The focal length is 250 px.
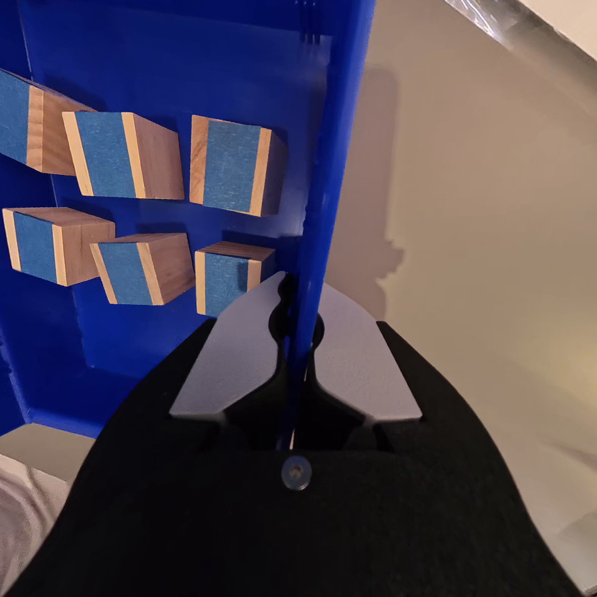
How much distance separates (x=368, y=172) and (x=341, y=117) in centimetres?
9.8

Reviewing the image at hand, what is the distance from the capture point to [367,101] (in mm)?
138

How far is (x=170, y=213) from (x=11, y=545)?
491 mm

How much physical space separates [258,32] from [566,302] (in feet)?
0.782

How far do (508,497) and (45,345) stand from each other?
0.273 m

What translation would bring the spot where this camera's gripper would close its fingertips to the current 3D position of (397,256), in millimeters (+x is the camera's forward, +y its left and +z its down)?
(22, -66, -18)

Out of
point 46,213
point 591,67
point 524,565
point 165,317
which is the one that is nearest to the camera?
point 524,565

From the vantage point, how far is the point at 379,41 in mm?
129

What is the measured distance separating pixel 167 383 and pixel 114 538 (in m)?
0.034

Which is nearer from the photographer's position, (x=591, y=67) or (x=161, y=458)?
(x=161, y=458)

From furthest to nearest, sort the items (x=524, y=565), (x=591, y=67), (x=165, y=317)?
(x=165, y=317) → (x=591, y=67) → (x=524, y=565)

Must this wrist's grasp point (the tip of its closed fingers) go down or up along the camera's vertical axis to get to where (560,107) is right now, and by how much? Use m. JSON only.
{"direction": "up", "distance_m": 0.088}

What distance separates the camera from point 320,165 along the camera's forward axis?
3.33 inches

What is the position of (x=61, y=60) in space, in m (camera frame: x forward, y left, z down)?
(0.142, 0.135, -0.135)

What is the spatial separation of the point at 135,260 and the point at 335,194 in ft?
0.424

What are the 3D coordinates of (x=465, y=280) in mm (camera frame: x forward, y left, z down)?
(164, -109, -12)

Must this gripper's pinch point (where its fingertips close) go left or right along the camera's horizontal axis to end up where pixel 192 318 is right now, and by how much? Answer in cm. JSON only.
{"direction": "left", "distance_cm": 8.2}

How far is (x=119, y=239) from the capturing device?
0.152m

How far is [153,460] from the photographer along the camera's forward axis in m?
0.053

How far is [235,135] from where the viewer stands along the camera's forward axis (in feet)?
0.380

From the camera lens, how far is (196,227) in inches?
6.63

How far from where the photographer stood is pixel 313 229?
7.9cm

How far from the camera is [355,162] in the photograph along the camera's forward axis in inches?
5.88

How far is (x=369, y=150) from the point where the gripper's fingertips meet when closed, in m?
0.087

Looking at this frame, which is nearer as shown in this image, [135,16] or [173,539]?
[173,539]

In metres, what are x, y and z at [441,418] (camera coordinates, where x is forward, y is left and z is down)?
(0.063, -0.036, 0.030)

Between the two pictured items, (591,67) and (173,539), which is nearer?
(173,539)
